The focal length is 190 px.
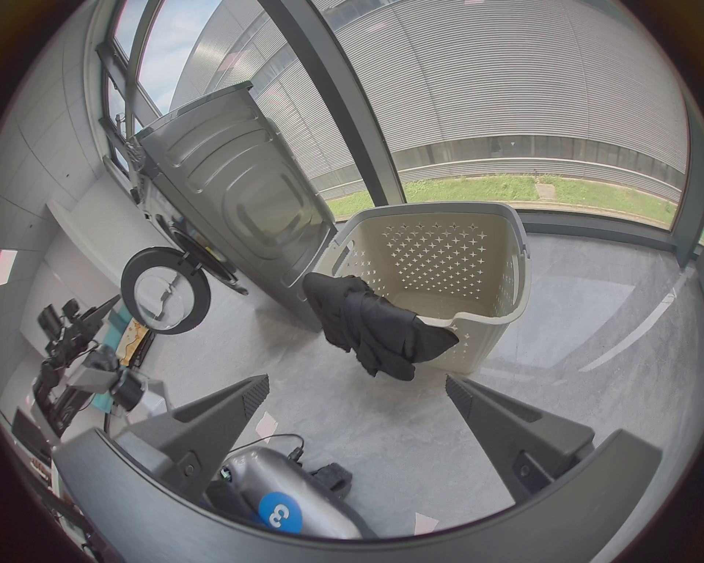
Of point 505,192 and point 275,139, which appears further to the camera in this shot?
point 505,192

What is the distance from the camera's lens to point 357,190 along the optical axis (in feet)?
2.953

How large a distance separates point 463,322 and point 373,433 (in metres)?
0.441

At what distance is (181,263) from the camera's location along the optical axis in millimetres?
672

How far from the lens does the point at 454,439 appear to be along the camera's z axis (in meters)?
0.349

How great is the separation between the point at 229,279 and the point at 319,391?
57.0 centimetres

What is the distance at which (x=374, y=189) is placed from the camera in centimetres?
69.6

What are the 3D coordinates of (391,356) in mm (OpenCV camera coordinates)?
(79, 151, 365)

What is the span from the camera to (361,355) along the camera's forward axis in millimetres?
371

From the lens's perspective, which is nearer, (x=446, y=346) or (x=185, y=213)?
(x=446, y=346)

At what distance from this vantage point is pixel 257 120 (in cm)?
42.7

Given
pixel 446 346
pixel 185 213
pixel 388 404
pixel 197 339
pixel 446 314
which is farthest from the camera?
pixel 197 339

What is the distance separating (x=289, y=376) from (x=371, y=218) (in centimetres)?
64.5

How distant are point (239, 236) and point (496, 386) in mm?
776

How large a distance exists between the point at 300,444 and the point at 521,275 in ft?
2.412

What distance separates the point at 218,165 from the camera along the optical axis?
1.224 ft

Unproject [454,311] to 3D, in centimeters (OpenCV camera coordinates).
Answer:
(32.5, 9.5, 55.7)

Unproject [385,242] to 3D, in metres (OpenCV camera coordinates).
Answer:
(0.093, -0.110, 0.529)

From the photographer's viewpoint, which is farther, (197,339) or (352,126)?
(197,339)

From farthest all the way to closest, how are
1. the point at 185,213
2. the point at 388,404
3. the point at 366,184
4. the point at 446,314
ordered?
1. the point at 366,184
2. the point at 446,314
3. the point at 388,404
4. the point at 185,213

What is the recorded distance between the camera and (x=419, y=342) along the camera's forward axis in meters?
0.295

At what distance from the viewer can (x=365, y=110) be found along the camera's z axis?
0.537m

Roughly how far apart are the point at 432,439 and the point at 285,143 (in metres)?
0.957
